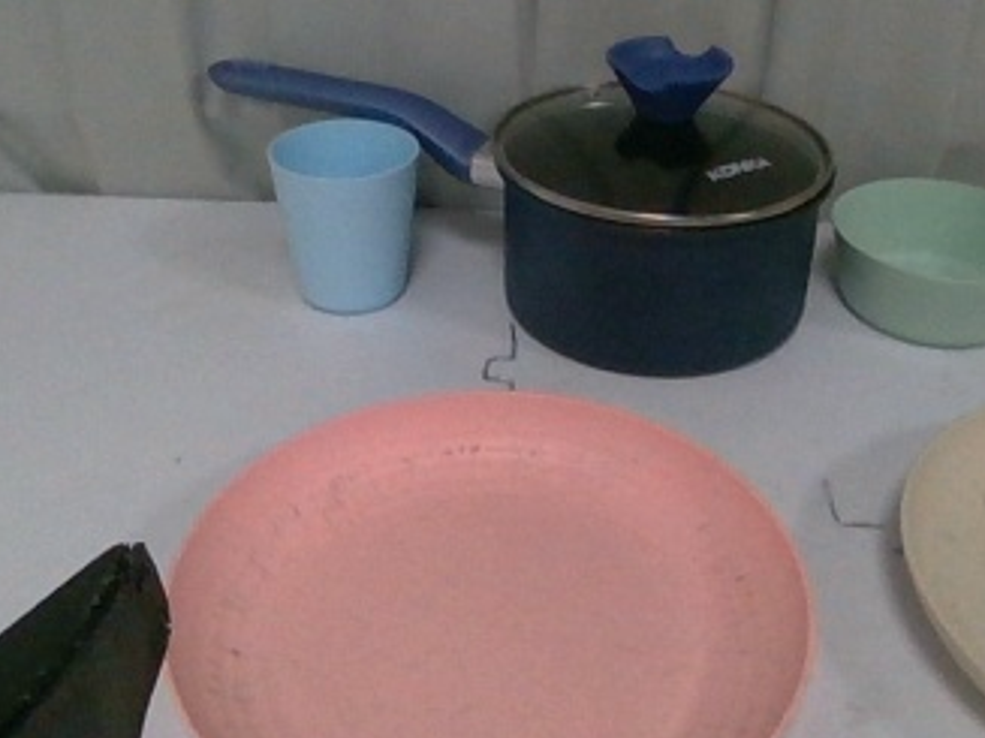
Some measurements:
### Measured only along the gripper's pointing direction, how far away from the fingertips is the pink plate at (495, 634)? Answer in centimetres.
Something like 24.5 centimetres.

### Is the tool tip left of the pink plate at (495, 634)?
nope

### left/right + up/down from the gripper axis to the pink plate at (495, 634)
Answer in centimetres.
The gripper should go 1.6 centimetres to the left and 25.7 centimetres down.

